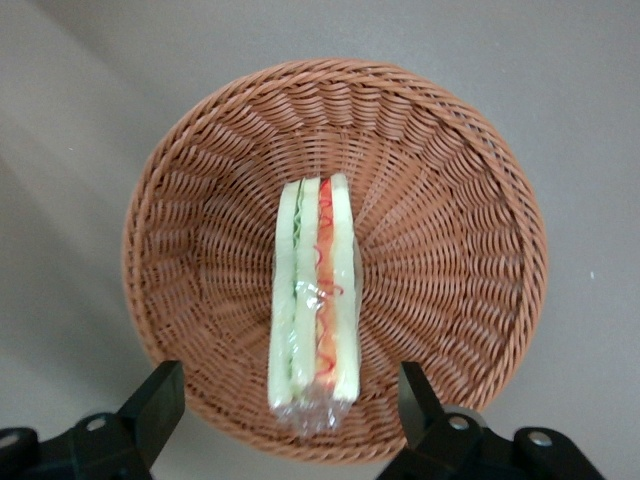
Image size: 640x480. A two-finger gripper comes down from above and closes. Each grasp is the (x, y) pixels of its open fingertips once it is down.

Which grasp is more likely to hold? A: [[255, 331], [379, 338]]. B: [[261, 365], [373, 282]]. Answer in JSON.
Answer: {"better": "A", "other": "slips"}

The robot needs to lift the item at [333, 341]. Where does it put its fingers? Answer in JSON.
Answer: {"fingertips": [[243, 329], [388, 320]]}

